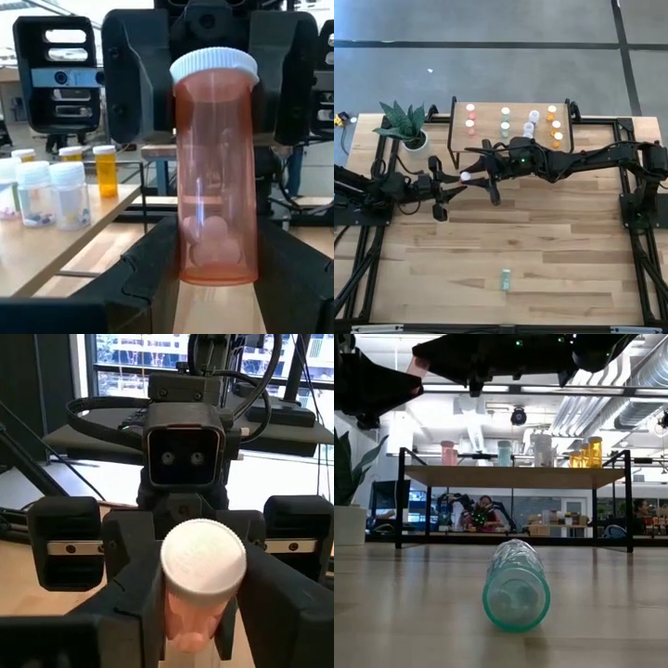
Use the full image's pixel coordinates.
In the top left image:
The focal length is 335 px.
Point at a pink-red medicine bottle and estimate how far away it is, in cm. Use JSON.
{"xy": [212, 182], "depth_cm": 9.5}
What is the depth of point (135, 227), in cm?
70.1
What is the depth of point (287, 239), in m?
0.086
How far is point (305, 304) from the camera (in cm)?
6.6
